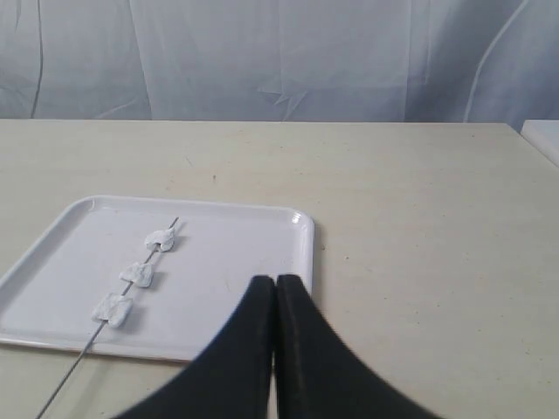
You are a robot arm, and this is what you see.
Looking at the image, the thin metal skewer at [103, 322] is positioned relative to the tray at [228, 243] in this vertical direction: down.
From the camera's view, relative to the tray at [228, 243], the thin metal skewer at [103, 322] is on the left.
